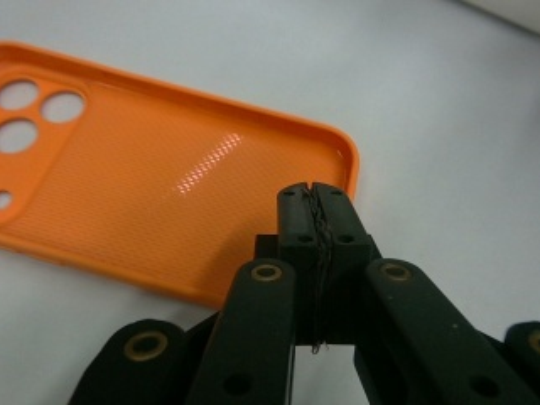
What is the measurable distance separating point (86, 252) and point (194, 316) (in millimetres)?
42

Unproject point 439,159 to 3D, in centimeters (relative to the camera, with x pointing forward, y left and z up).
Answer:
(14.9, -7.0, 1.8)

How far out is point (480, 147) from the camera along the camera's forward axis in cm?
15.3

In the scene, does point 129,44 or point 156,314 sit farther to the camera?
point 129,44

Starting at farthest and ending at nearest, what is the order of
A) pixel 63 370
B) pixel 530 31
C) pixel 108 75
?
pixel 530 31
pixel 108 75
pixel 63 370

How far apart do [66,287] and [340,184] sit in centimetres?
10.0

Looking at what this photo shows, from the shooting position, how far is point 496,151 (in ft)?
0.501

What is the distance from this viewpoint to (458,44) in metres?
0.181

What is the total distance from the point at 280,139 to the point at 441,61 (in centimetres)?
9.3

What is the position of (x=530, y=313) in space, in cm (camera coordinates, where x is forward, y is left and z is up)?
(12.3, -8.9, -3.8)

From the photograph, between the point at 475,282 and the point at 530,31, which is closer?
the point at 475,282

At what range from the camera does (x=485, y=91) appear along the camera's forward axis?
16.8 cm

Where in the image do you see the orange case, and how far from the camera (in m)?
[127, 178], 0.134 m

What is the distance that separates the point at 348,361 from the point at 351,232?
0.055 m

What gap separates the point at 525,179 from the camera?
0.147 meters

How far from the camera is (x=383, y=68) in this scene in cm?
17.0

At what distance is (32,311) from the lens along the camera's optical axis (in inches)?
4.47

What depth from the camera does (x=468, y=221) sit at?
0.137 meters
